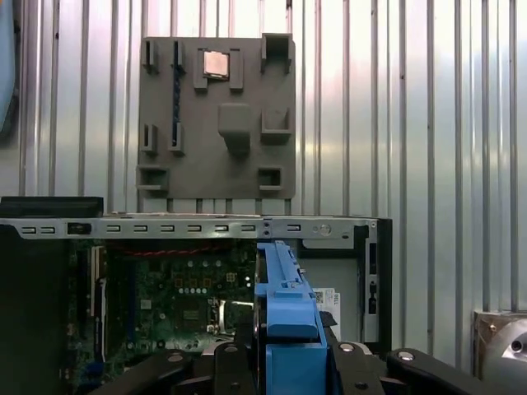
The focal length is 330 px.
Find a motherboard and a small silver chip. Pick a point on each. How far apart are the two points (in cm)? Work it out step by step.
Motherboard: at (146, 296), depth ≈ 41.7 cm
Small silver chip: at (216, 61), depth ≈ 42.9 cm
Offset across the image ≈ 31.9 cm
Depth offset = 42.9 - 41.7 = 1.2 cm
Straight-line distance = sqrt(offset across the image^2 + depth offset^2) = sqrt(31.9^2 + 1.2^2) = 31.9 cm
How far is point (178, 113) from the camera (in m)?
0.43
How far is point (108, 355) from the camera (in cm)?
35.2
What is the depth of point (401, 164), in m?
0.45
